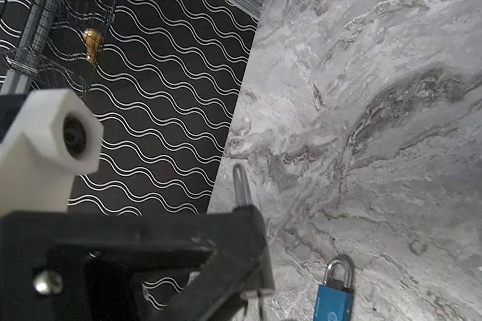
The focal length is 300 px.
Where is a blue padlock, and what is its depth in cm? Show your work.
Location: (333, 308)
Opposite edges: (317, 290), (352, 295)
Apparent span = √((352 − 317)² + (295 − 290)²) = 35 px
Physical span ≈ 3.4 cm
Distance = focal length × physical span / apparent span = 300 × 3.4 / 35 = 29.1 cm
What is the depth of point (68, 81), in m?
0.572
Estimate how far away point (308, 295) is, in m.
0.327
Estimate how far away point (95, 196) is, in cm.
60.5
